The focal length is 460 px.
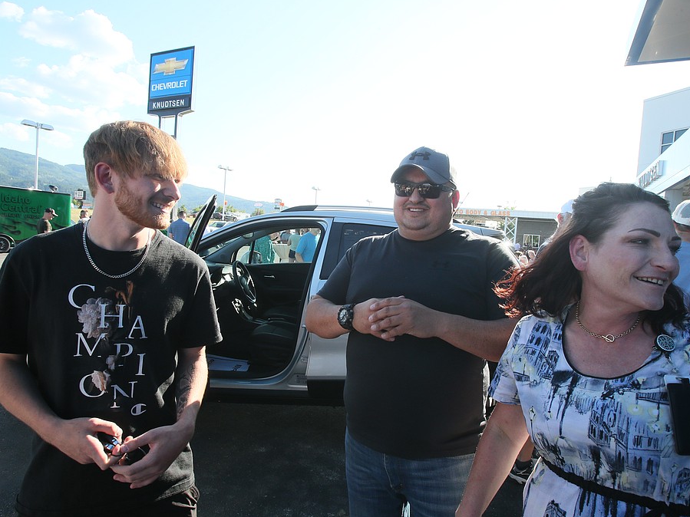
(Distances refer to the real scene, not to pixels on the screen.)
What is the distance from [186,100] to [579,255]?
54.4 feet

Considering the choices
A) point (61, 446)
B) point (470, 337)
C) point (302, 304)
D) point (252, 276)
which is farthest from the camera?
point (252, 276)

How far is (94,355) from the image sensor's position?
1446 mm

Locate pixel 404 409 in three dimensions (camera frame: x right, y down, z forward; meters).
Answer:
(0.22, 0.57, 1.72)

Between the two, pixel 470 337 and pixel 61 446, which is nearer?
pixel 61 446

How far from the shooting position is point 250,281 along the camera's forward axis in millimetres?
4896

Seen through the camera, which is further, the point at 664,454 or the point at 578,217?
the point at 578,217

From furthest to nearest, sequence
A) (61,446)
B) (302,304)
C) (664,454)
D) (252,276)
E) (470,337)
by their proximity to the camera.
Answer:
(252,276) > (302,304) > (470,337) > (61,446) > (664,454)

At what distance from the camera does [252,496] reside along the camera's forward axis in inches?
116

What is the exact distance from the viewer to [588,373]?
4.17 feet

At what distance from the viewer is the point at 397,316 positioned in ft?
5.26

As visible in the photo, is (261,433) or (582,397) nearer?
(582,397)

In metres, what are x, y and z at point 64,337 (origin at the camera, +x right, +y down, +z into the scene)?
(-0.86, 0.24, 1.42)

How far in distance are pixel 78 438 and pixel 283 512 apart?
1.85 m

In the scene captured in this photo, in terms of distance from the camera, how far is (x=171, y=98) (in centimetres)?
1621

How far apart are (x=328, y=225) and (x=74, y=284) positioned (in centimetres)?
230

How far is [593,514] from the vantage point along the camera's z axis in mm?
1202

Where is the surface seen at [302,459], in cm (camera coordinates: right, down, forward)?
(-32, 151, 345)

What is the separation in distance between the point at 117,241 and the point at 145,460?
2.28 ft

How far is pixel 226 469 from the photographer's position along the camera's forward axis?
325 cm

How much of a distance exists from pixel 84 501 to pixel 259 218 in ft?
8.44

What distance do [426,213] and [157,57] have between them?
1774 cm

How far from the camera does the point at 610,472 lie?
1181 millimetres
